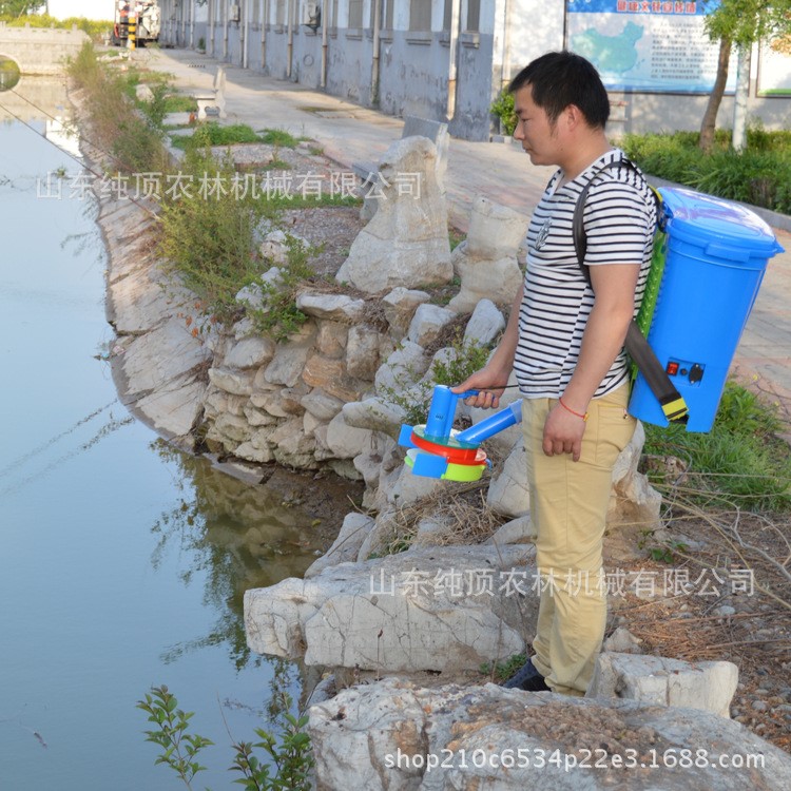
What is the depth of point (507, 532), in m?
4.414
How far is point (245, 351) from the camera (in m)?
8.344
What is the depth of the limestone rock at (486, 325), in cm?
643.4
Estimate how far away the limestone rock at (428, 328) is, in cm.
703.9
